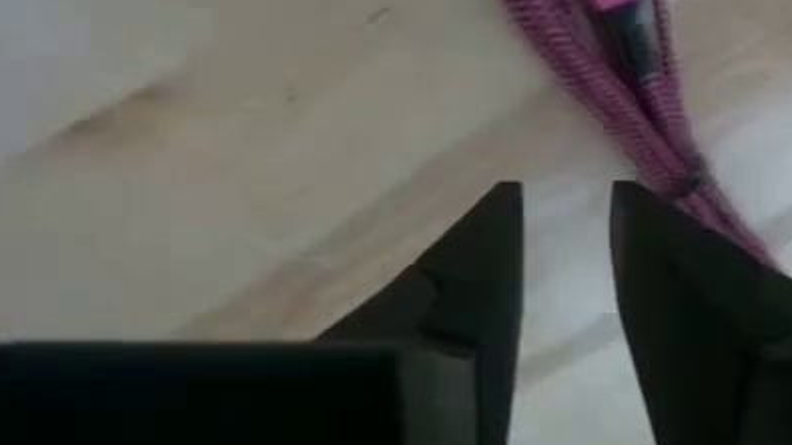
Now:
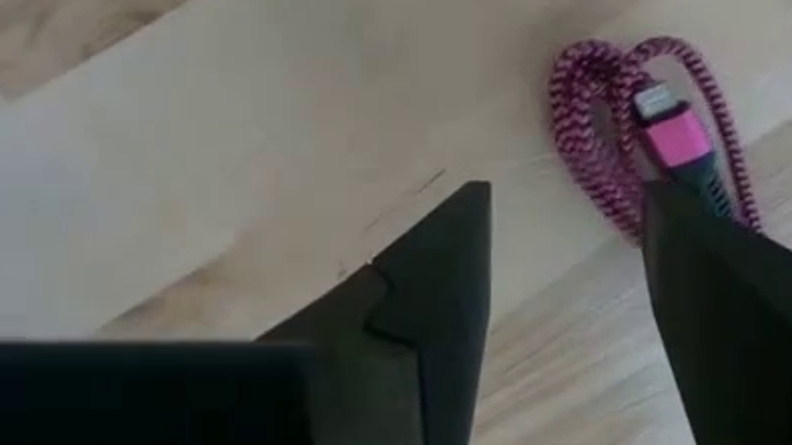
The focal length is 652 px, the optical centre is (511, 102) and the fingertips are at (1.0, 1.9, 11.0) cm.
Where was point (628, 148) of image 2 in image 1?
out of view
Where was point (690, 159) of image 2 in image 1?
[620, 3]
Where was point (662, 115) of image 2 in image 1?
out of view
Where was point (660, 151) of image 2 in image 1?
out of view
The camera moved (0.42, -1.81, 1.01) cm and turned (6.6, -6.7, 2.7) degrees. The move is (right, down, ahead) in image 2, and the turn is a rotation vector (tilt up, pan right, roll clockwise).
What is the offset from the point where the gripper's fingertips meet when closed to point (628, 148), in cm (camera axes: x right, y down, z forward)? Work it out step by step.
Same point in image 1: out of view, so can't triangulate
Depth by eye ≈ 13.2 cm
Right of the camera = (x - centre x) × depth / focal length = (628 - 511) × 13.2 / 652 = 2.4 cm
Down from the camera = (y - centre y) × depth / focal length = (148 - 102) × 13.2 / 652 = 0.9 cm
Offset = (right, down, depth) - fingertips = (2.4, 0.9, 13.2) - (1.0, 1.9, 11.0) = (1.4, -1.0, 2.2) cm
Between the fingers? no
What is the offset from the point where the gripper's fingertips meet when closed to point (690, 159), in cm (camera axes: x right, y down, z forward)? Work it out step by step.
Same point in image 1: (620, 3)
Lens distortion: small
Corrected for the turn = (620, 3) rotated by (-6.6, 6.7, -2.7) degrees = (695, 70)
Parallax in y = 70 - 159 = -89 px
Pixels from centre = 70 - 102 = -32 px
Depth = (focal length × move down - pixels from centre × move ahead) / parallax = (652 × (-1.81) - (-32) × 1.01) / (-89) = (-1180.12 - (-32.32)) / (-89) = -1147.8 / (-89) = 12.9 cm
Right of the camera = (x - centre x) × depth / focal length = (690 - 511) × 12.9 / 652 = 3.5 cm
Down from the camera = (y - centre y) × depth / focal length = (159 - 102) × 12.9 / 652 = 1.1 cm
Offset = (right, down, depth) - fingertips = (3.5, 1.1, 12.9) - (1.0, 1.9, 11.0) = (2.5, -0.8, 1.9) cm
Between the fingers? no
